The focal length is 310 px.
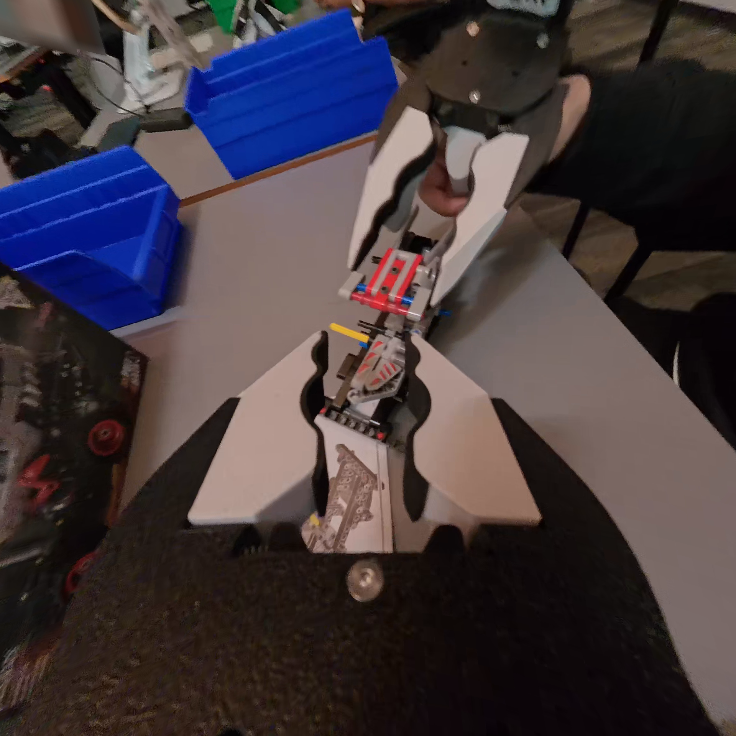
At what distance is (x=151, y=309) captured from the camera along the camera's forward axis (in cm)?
35.5

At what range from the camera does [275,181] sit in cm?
47.4

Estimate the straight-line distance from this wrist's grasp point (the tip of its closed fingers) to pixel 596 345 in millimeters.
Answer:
199

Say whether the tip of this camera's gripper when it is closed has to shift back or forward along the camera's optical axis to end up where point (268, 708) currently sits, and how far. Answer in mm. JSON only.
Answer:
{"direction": "back", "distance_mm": 115}

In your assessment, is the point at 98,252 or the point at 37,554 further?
the point at 98,252

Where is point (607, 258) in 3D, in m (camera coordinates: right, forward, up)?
(0.917, 1.183, 0.419)

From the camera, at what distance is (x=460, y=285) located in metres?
0.299

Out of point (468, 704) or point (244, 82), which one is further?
point (244, 82)

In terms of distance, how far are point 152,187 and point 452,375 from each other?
51.8cm

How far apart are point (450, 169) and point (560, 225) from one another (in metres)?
1.441

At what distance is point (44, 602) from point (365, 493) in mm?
206

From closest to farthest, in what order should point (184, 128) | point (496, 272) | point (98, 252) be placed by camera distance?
point (496, 272) → point (98, 252) → point (184, 128)

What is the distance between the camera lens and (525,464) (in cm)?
7.4

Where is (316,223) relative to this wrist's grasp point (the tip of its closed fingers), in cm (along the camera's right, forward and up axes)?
(-6.7, 24.7, 17.3)

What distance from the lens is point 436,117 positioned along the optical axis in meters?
0.198

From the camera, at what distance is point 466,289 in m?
0.295

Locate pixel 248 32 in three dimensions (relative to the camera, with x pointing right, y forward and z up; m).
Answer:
(-0.302, 0.777, 0.846)

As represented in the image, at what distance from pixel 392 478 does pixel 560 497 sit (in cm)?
16.5

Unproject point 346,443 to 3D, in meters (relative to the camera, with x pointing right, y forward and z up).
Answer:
(-0.017, 0.242, -0.059)

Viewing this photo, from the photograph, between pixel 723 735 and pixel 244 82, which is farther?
pixel 244 82

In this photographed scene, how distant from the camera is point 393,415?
0.805 feet

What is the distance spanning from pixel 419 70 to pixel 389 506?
279 mm

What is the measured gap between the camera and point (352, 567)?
52 millimetres

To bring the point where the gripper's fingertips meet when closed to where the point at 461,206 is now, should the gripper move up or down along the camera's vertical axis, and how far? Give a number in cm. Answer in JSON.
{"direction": "up", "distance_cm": 10.5}

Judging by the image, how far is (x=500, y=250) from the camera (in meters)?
0.311

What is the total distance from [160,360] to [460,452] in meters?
0.353

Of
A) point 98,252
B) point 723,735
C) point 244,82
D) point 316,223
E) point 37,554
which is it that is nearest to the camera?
point 723,735
